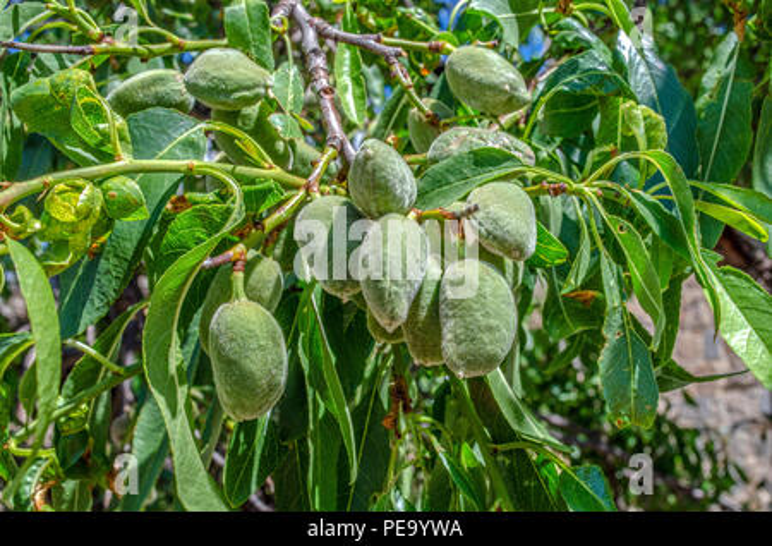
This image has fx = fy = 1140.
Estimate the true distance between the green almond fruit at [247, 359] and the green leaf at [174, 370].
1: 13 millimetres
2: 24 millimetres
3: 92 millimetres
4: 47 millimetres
2: 24 millimetres
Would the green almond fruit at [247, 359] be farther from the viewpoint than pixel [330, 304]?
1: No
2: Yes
1: No
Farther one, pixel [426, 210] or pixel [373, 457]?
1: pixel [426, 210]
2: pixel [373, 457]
2: pixel [373, 457]
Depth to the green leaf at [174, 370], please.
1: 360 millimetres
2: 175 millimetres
1: 360 millimetres
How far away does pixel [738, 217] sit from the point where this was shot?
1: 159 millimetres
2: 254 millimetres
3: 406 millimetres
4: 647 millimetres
3: 406 millimetres
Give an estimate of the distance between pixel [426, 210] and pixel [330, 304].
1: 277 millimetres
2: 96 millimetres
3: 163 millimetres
2: 96 millimetres
